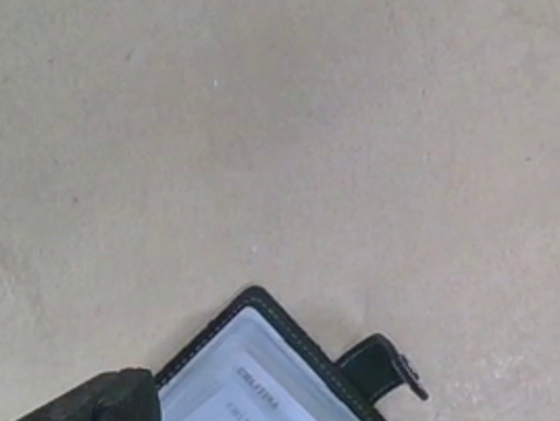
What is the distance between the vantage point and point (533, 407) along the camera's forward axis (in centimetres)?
34.5

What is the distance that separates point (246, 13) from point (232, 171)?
5.5 cm

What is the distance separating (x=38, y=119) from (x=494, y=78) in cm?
16.7

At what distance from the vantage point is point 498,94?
345mm

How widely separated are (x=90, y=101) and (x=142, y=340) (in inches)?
3.14

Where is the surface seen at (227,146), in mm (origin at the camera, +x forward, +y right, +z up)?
(315, -17, 22)

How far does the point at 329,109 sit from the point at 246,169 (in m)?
0.038

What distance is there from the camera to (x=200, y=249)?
12.22 inches

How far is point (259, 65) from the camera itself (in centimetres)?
31.9

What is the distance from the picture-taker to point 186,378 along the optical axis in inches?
11.49

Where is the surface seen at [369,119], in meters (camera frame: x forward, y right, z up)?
(0.330, 0.034, 0.033)

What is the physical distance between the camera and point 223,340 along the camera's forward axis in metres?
0.297

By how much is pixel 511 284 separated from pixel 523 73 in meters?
0.083

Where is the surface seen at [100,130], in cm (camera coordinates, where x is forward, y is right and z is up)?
(30.3, -5.7, 2.6)

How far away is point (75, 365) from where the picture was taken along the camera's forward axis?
0.298 meters

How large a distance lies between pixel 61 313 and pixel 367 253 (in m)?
0.107

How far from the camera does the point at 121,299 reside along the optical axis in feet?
0.994

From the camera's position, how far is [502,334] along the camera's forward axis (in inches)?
13.46
